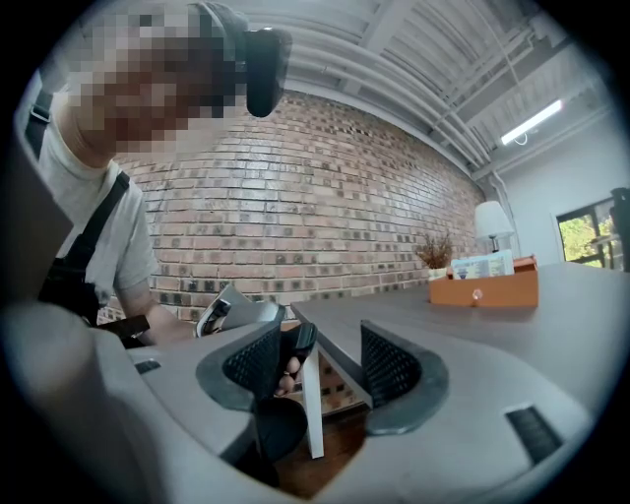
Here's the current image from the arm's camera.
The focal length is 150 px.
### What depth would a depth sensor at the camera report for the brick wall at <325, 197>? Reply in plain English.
The camera is 742mm from the brick wall at <325, 197>.

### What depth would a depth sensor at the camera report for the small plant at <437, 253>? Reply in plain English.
The camera is 592mm from the small plant at <437, 253>.

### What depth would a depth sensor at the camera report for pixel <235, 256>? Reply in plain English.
The camera is 562mm from pixel <235, 256>.

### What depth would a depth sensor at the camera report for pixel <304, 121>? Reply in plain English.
The camera is 830mm from pixel <304, 121>.

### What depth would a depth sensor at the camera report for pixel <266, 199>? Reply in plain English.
The camera is 649mm from pixel <266, 199>.

